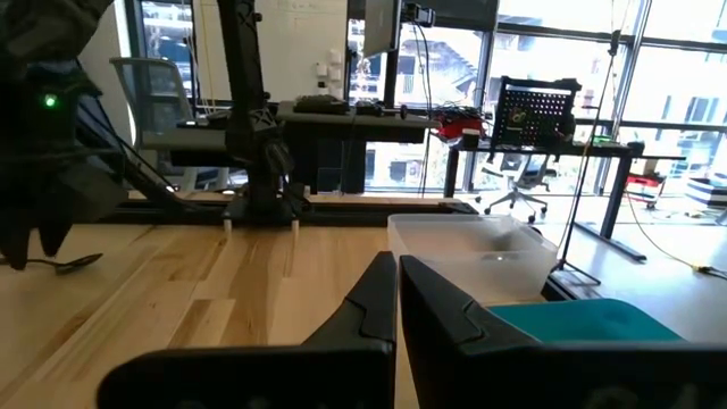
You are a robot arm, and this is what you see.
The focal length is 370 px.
depth of the surface at (88, 143) (cm) ... 53.1
camera-to-surface at (52, 341) distance (cm) ... 32.3
depth at the surface at (652, 161) (cm) ... 371.9
